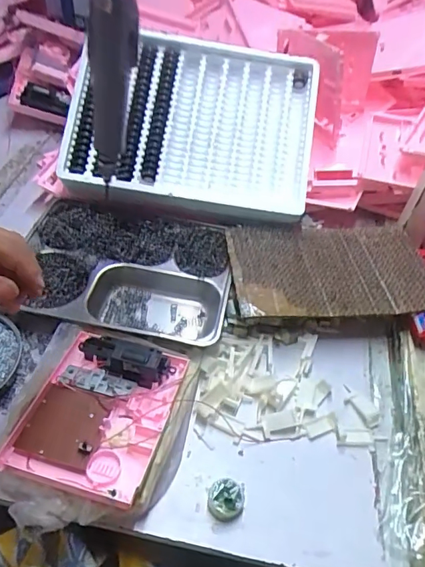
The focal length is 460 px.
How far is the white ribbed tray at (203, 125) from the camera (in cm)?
65.6
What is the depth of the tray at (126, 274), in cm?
60.1
